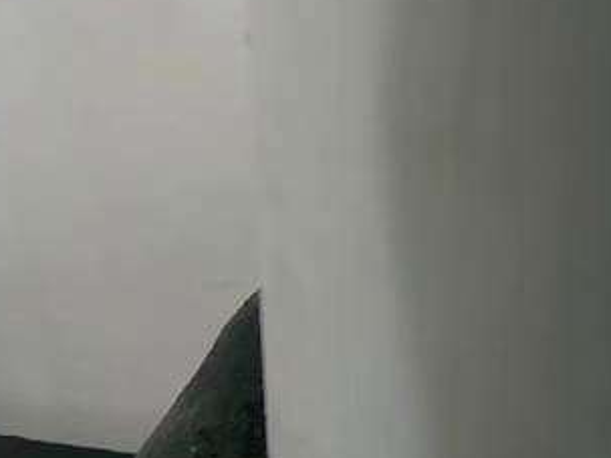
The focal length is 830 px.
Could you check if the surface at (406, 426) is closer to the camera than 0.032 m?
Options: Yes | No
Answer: No
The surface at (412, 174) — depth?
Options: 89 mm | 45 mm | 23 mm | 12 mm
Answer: 89 mm
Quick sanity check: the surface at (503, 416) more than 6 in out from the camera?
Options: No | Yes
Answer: No
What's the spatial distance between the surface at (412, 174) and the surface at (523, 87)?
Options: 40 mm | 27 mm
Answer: 27 mm
